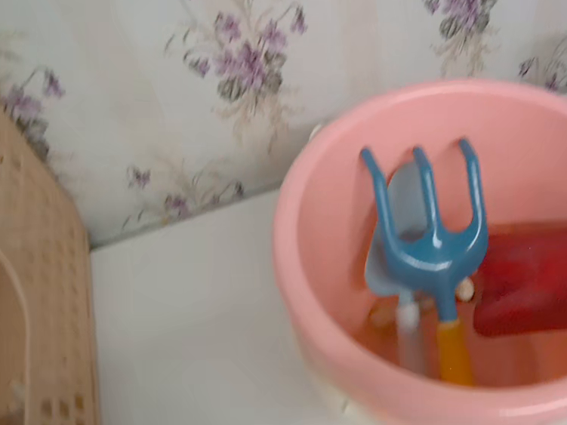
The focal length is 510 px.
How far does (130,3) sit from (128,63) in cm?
4.9

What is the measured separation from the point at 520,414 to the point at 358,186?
0.575 feet

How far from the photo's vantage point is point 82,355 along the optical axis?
44.6cm

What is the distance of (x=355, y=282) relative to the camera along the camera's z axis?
34.6cm

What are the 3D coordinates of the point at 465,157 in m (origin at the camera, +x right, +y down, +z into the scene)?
(0.119, -0.034, 0.316)

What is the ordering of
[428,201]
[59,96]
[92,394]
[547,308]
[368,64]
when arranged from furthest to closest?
[368,64], [59,96], [92,394], [428,201], [547,308]

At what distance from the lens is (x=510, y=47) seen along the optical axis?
0.549 meters

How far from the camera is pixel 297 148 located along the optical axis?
569mm

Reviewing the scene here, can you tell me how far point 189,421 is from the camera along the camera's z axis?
412 millimetres

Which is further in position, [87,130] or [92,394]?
[87,130]

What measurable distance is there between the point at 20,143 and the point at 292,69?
0.232m

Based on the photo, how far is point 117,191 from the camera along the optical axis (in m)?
0.554

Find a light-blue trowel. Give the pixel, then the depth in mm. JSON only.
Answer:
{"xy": [399, 202], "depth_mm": 325}

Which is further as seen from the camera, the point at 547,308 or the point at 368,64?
the point at 368,64

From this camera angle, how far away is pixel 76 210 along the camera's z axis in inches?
21.98

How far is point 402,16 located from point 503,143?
0.230m

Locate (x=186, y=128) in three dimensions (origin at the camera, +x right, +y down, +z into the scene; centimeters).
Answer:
(-8.4, -7.3, 53.0)

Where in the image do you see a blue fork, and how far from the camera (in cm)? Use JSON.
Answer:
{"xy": [432, 244], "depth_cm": 31.3}

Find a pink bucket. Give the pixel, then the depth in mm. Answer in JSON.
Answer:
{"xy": [561, 157], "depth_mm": 291}

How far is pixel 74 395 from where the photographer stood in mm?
407

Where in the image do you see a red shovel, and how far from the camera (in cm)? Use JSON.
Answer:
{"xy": [550, 281], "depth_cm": 27.8}
